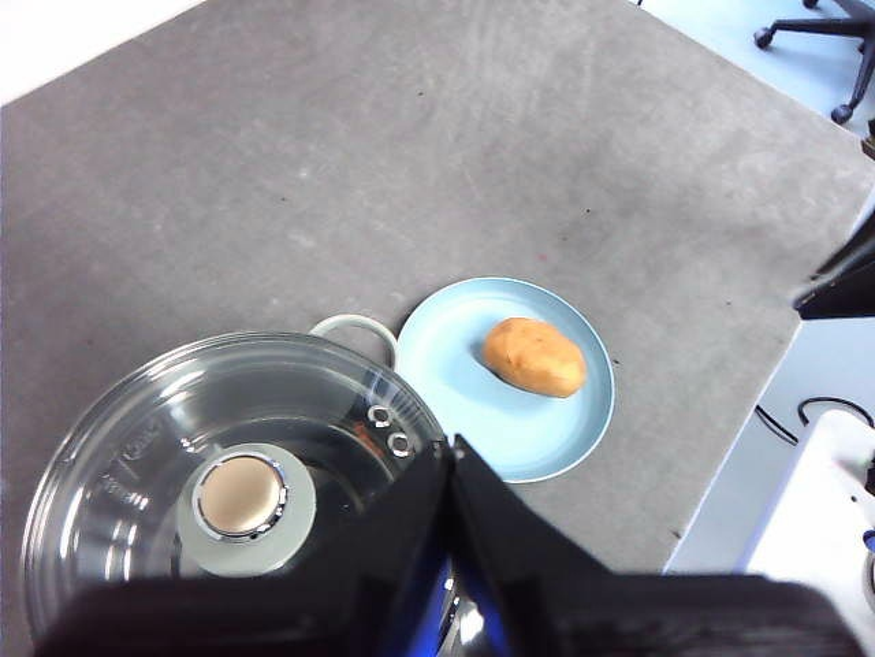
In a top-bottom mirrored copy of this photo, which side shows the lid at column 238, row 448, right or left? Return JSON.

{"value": "left"}

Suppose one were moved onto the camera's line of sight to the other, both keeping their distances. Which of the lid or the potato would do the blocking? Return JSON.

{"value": "the lid"}

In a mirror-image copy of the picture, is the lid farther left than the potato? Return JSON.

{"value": "no"}

